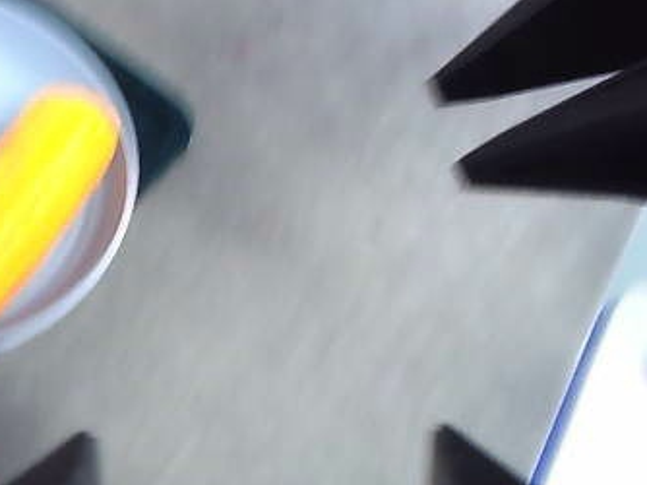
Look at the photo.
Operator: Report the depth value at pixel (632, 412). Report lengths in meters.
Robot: 0.48
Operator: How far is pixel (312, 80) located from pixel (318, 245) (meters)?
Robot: 0.11
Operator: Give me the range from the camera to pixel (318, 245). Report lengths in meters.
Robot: 0.46
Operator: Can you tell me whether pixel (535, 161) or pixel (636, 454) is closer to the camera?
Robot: pixel (535, 161)
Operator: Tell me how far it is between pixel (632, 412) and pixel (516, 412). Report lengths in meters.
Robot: 0.07
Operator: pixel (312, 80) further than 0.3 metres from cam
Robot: Yes.
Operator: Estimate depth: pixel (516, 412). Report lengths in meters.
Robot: 0.46
